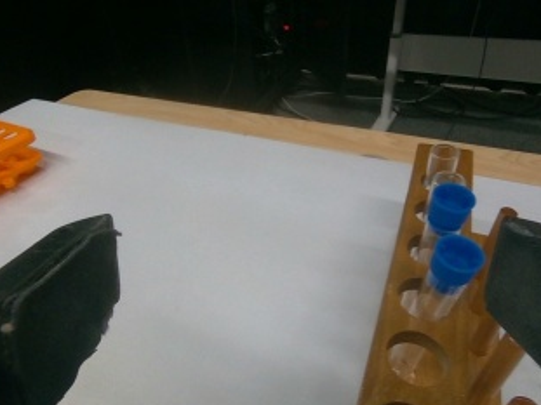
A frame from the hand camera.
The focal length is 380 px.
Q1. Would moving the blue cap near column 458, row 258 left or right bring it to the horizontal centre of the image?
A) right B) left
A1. B)

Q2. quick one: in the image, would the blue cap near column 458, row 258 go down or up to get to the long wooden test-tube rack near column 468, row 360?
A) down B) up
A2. A)

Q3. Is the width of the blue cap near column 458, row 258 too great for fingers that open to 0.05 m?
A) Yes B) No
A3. B)

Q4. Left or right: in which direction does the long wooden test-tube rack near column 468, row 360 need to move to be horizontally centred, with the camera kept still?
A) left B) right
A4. A)

